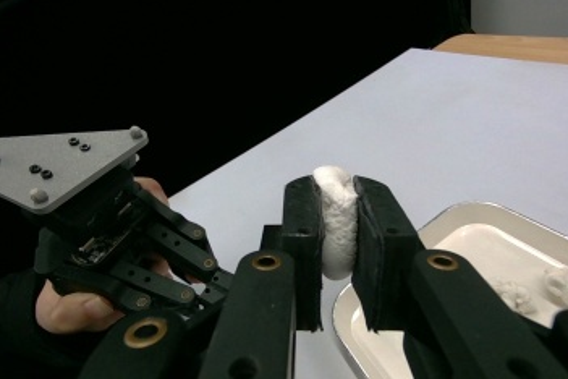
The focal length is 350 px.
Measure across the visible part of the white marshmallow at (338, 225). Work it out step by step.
Real span ≈ 3.3 cm
Opposite edges: (333, 166), (344, 277)
Span in pixels = √((344 - 333)² + (277 - 166)²) = 112 px
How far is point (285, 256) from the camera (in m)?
0.070
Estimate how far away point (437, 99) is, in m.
0.432
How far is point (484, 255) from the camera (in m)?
0.243
